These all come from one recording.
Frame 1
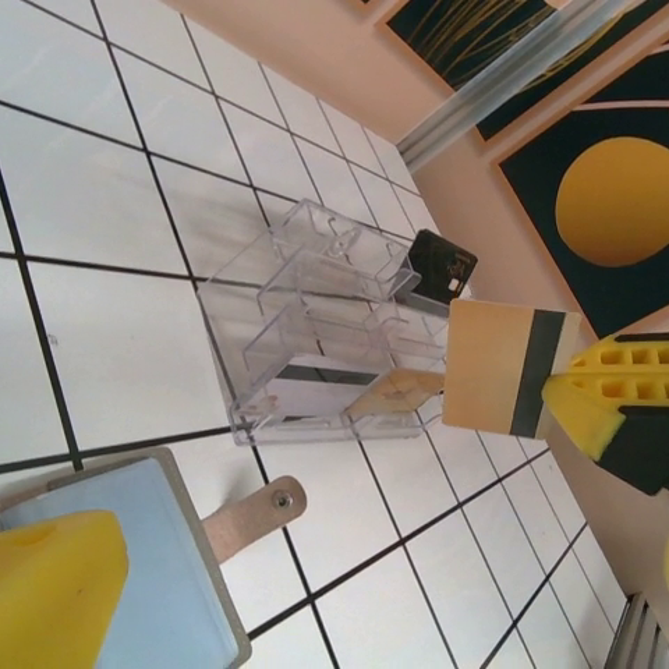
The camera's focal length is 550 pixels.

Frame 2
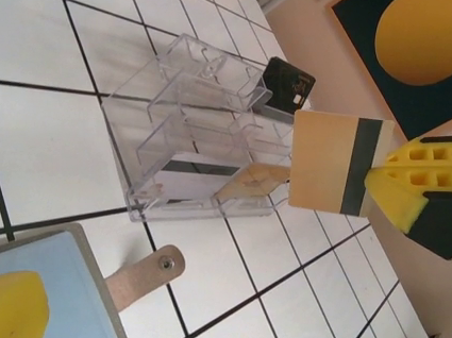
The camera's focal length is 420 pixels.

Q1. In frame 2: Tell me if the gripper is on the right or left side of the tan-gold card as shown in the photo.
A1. left

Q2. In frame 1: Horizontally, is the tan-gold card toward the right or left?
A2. right

